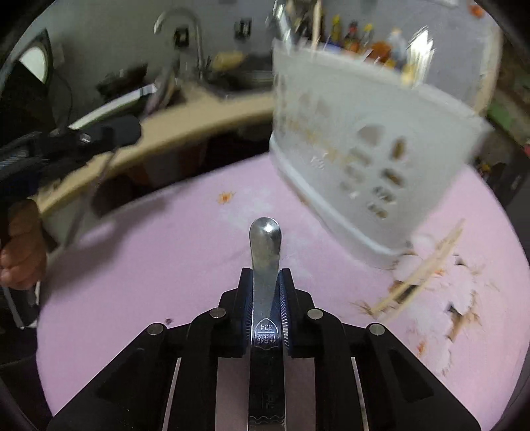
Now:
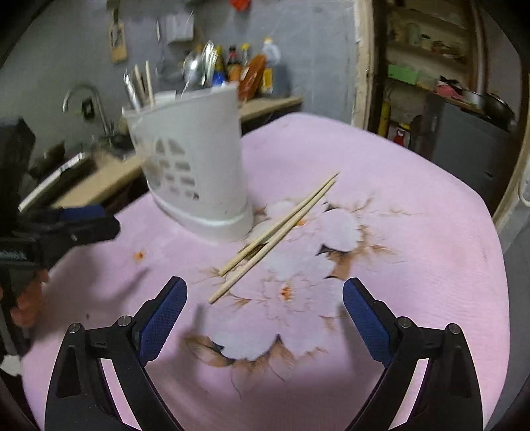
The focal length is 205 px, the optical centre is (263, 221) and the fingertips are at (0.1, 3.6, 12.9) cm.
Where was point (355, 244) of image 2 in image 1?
[467, 308]
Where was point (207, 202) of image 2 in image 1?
[394, 227]
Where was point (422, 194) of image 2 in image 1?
[509, 273]
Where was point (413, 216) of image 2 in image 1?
[501, 294]
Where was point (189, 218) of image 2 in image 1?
[343, 226]
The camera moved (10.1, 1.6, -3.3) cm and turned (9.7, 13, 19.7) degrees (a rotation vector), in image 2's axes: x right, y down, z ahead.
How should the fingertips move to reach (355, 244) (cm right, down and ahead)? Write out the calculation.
Same point in image 1: (467, 308)
Lens distortion: too large to triangulate
Estimated depth ≈ 16.6 cm
Right of the camera ≈ 8.2 cm
Down from the camera ≈ 2.0 cm
From the fingertips = (right, down, depth) − fingertips = (8.2, 2.0, 16.6) − (0.1, 3.6, 12.9) = (8.1, -1.6, 3.7) cm
Between the fingers? no
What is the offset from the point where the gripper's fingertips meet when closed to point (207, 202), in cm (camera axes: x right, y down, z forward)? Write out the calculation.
Same point in image 1: (394, 227)
Lens distortion: too large to triangulate
Estimated depth ≈ 16.2 cm
Right of the camera = (x − centre x) × depth ÷ focal length = (207 − 263) × 16.2 ÷ 205 = -4.4 cm
Down from the camera = (y − centre y) × depth ÷ focal length = (202 − 221) × 16.2 ÷ 205 = -1.5 cm
From the fingertips = (right, down, depth) − fingertips = (-4.4, -1.5, 16.2) − (0.1, 3.6, 12.9) = (-4.5, -5.1, 3.3) cm
Between the fingers? no
